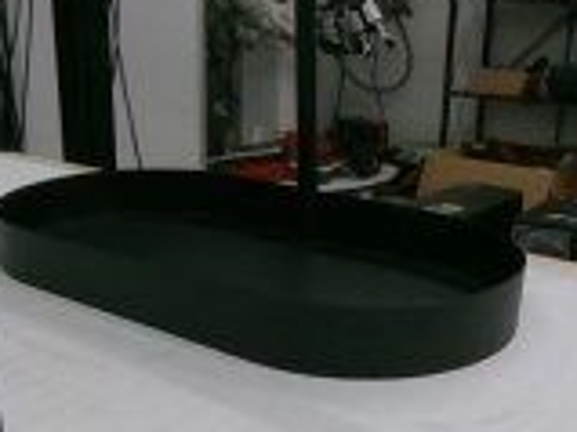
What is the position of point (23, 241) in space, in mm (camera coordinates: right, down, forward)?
(-130, 13, 386)

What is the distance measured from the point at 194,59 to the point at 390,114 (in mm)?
1436

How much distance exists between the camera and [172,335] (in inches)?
13.19

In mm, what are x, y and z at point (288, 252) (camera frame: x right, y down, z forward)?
(0, 21, 452)

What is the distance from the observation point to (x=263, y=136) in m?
3.162

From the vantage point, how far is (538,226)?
1778 mm

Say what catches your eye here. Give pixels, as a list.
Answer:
- upright T-shaped stand (255, 284)

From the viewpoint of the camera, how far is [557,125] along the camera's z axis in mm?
3283

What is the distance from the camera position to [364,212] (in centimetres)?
44.9

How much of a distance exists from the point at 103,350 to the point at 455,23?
129.29 inches

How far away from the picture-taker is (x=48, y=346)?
32.2cm

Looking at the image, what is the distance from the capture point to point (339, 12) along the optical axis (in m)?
3.164

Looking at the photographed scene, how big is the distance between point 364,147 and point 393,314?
2978mm

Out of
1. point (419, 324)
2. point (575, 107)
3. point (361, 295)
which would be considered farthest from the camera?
point (575, 107)

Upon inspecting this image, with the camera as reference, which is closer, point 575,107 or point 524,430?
point 524,430

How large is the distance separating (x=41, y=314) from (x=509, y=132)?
324.1 cm

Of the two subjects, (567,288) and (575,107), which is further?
(575,107)

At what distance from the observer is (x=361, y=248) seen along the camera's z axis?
0.451 metres
